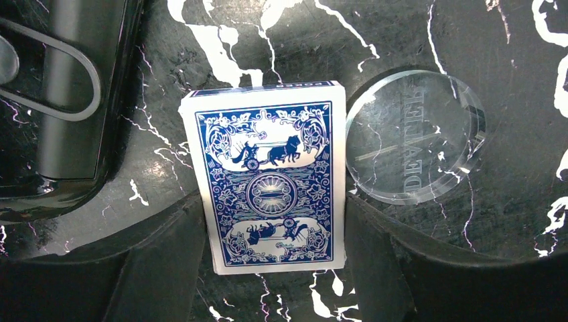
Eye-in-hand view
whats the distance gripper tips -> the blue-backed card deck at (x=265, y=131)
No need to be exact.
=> 5 centimeters
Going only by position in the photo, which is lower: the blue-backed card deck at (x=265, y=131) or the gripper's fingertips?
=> the gripper's fingertips
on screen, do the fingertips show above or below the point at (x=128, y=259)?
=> above
